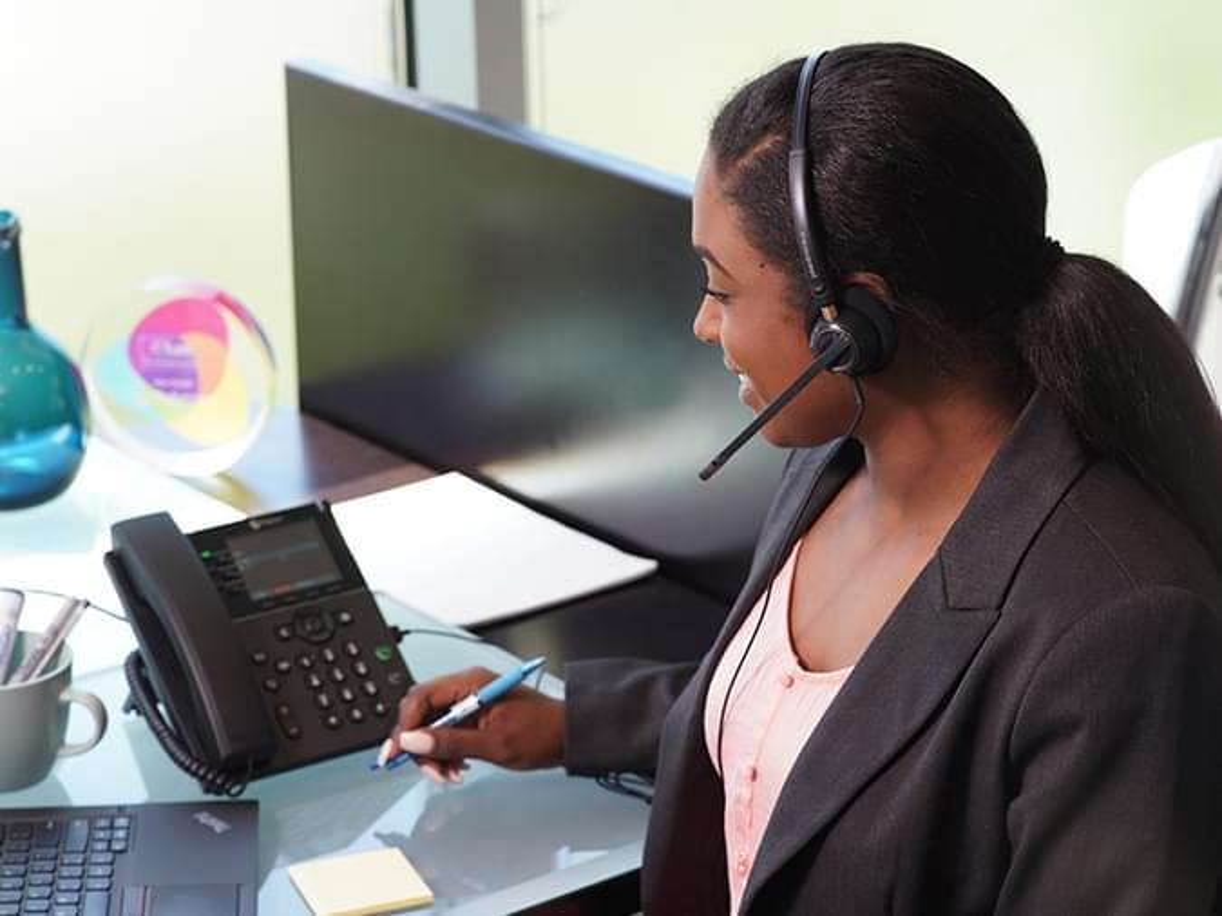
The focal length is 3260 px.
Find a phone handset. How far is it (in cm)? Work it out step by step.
Position in the image: (189, 654)
Opposite edges: (134, 520), (239, 788)
Size in the image = sqrt((239 - 134)^2 + (788 - 520)^2) = 288 px
True size ≈ 19.6 cm
Distance from the camera = focal length * true size / size in the image = 3260 * 19.6 / 288 = 221.9 cm
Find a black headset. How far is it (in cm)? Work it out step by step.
Position in the image: (830, 294)
Opposite edges: (808, 58), (859, 373)
Size in the image = sqrt((859 - 808)^2 + (373 - 58)^2) = 319 px
True size ≈ 18.4 cm
Distance from the camera = focal length * true size / size in the image = 3260 * 18.4 / 319 = 188.0 cm
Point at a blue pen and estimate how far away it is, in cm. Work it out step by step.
Position in the image: (475, 703)
Opposite edges: (370, 768), (544, 658)
Size in the image = sqrt((544 - 370)^2 + (768 - 658)^2) = 206 px
True size ≈ 14.0 cm
Distance from the camera = focal length * true size / size in the image = 3260 * 14.0 / 206 = 221.6 cm
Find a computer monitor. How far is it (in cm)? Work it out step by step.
Position in the image: (515, 321)
Opposite edges: (286, 78), (754, 538)
Size in the image = sqrt((754 - 286)^2 + (538 - 78)^2) = 656 px
True size ≈ 54.3 cm
Distance from the camera = focal length * true size / size in the image = 3260 * 54.3 / 656 = 269.8 cm
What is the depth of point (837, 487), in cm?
210.0
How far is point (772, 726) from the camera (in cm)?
201.3
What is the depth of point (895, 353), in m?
1.898
